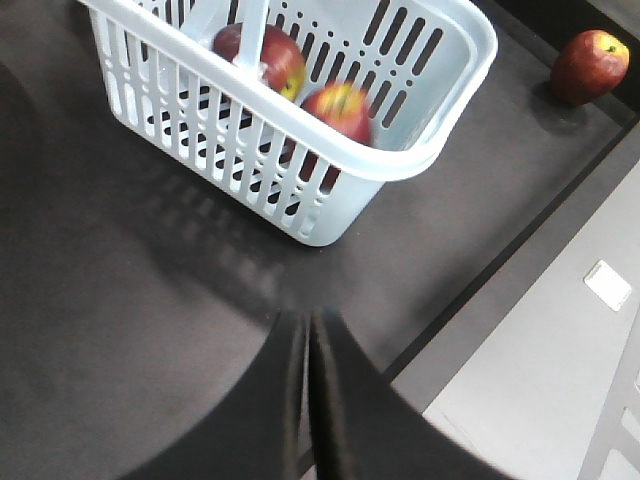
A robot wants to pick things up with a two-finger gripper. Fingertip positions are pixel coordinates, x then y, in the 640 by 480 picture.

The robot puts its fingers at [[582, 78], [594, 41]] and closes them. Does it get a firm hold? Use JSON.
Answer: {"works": true}

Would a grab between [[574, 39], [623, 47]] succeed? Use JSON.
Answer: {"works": false, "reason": "slips"}

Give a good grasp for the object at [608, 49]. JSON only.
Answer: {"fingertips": [[571, 33], [615, 93]]}

